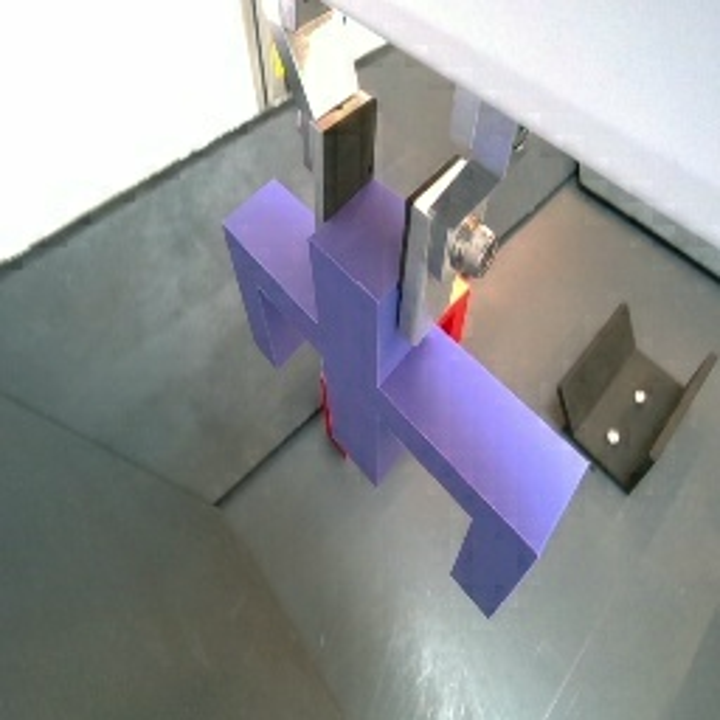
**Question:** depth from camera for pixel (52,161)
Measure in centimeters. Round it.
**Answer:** It's about 55 centimeters away.

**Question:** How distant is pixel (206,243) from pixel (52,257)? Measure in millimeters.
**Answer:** They're about 116 millimeters apart.

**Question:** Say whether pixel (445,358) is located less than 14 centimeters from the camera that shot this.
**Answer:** No

